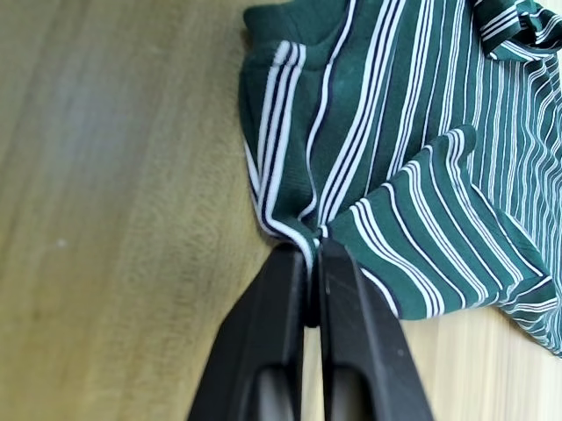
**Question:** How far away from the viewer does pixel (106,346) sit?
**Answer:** 0.089 metres

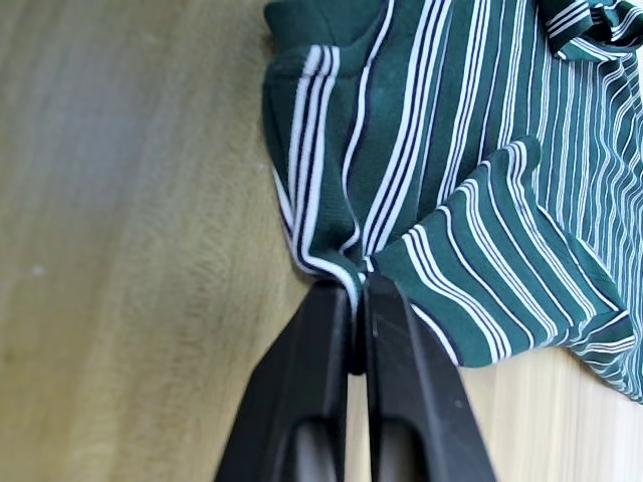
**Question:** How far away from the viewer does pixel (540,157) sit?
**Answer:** 0.205 metres

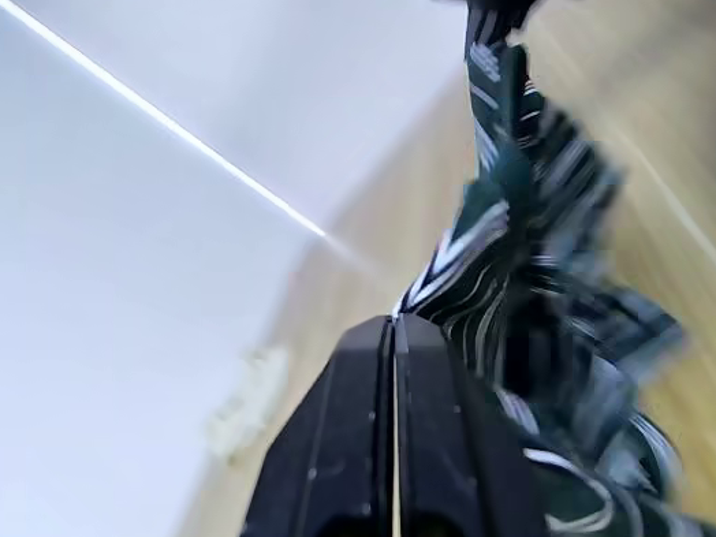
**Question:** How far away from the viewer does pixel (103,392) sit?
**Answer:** 0.728 metres

